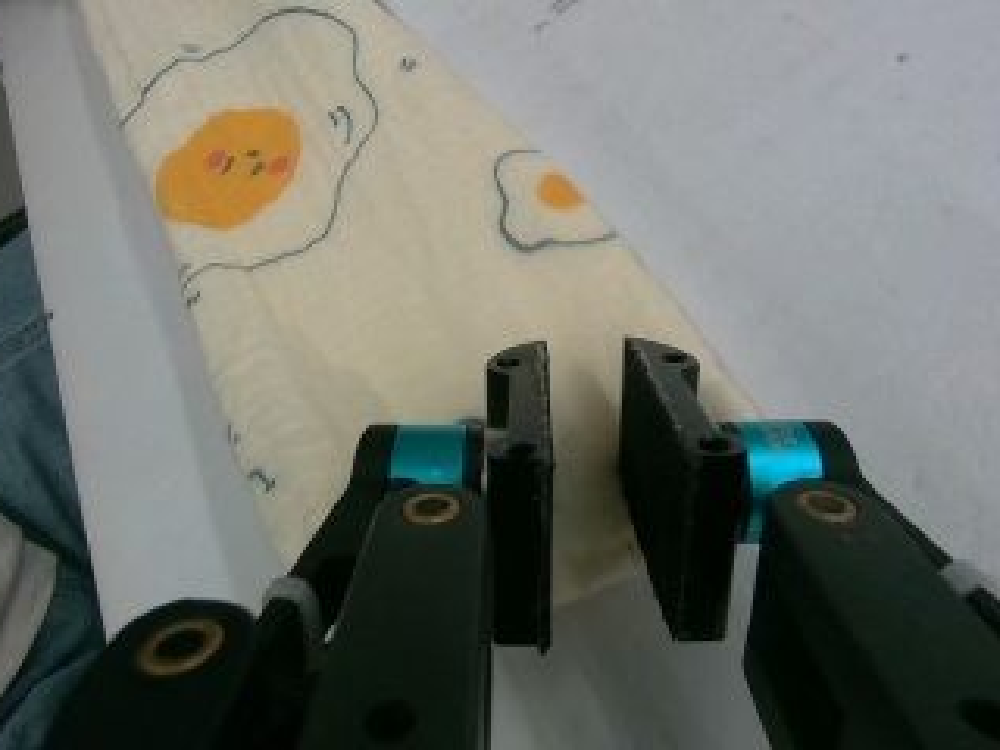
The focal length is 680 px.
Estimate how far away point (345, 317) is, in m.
0.146
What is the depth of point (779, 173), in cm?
13.3
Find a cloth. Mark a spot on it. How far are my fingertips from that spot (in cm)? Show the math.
Where the fingertips would meet: pixel (568, 414), depth ~ 11.2 cm
Cloth: pixel (392, 245), depth ~ 15.4 cm
Forward = object depth - fingertip depth = 15.4 - 11.2 = 4.2 cm
Right of the fingertips ~ -3.7 cm
Down from the fingertips ~ -3.6 cm
Distance = sqrt(forward**2 + right**2 + down**2) = sqrt(4.2**2 + (-3.7)**2 + (-3.6)**2) = 6.7 cm
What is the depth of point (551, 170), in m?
0.150
